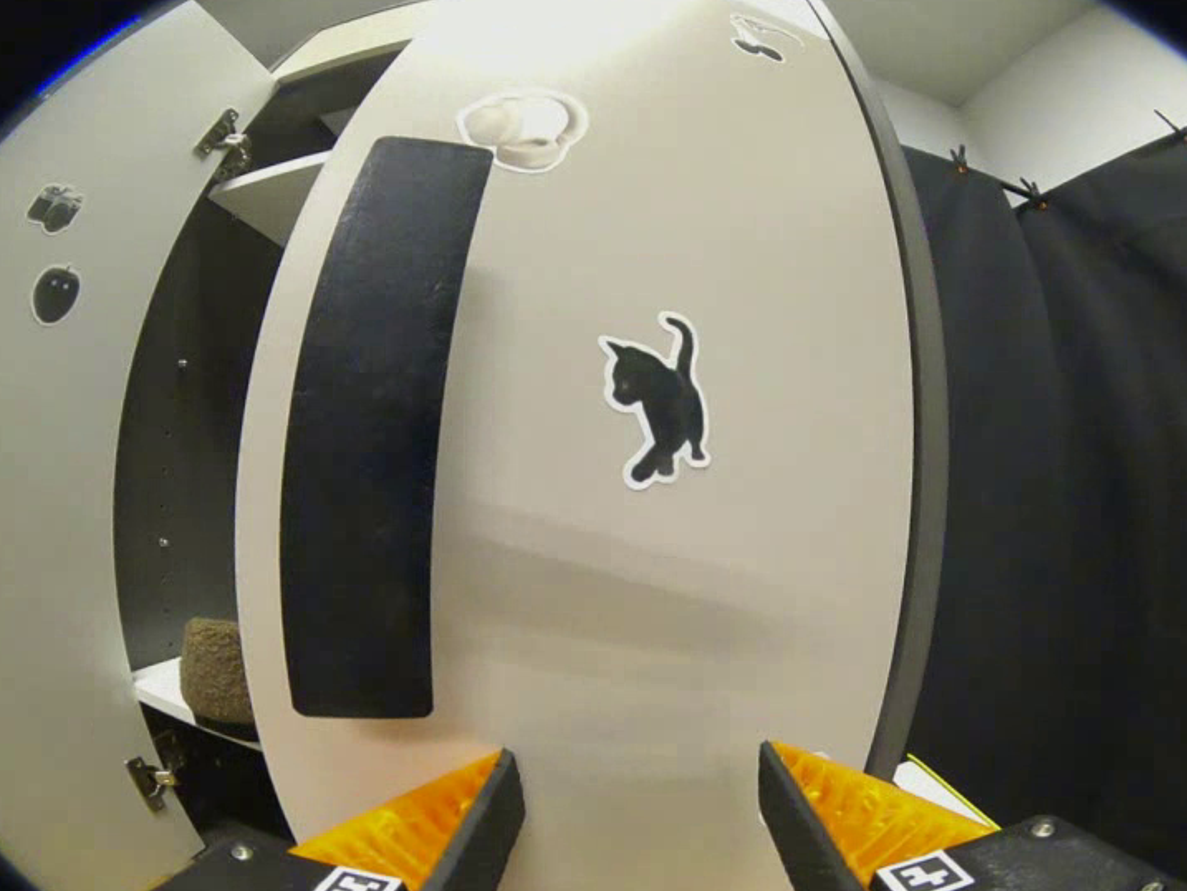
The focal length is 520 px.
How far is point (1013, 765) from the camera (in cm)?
57.6
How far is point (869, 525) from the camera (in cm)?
16.5
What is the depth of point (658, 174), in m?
0.15
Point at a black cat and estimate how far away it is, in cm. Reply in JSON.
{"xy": [658, 394], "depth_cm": 15.0}
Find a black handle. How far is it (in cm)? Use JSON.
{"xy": [370, 378], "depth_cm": 11.6}
